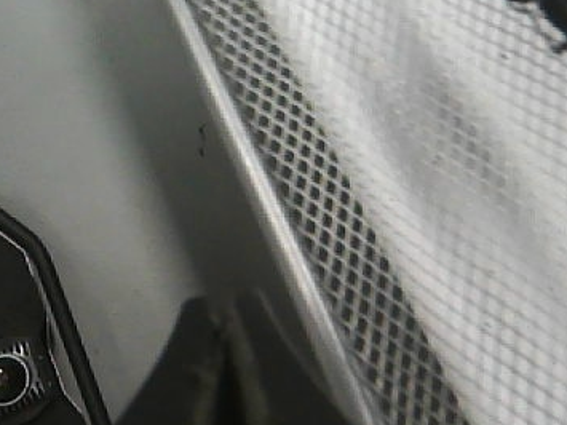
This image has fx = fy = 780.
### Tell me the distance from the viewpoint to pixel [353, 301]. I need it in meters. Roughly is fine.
0.26 meters

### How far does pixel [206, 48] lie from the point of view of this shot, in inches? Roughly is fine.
11 inches

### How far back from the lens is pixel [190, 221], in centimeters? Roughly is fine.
95 centimeters

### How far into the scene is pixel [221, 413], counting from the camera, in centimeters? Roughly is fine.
9 centimeters

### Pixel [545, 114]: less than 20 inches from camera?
Yes

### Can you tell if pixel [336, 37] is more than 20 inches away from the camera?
No

